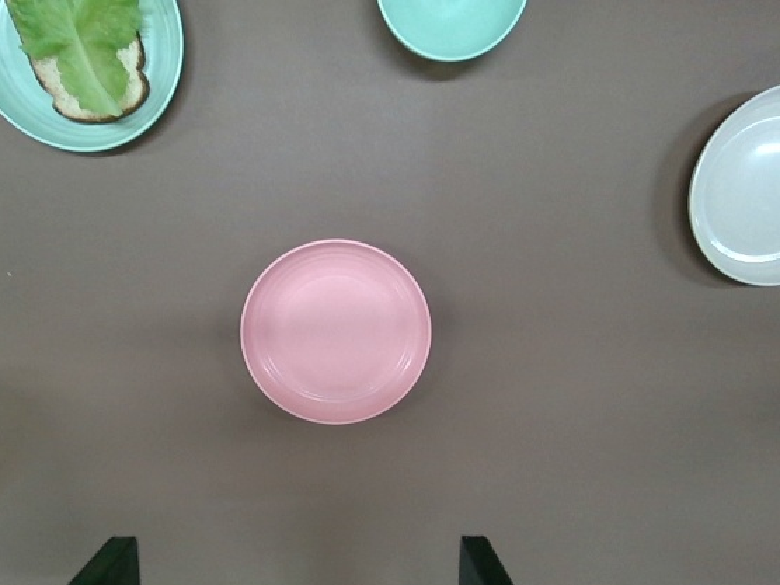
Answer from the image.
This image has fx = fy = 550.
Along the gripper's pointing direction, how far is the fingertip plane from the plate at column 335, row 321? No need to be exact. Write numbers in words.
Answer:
Forty-three centimetres
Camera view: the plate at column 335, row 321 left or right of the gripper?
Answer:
Right
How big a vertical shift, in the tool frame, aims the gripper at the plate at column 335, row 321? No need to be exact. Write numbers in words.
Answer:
Up five centimetres
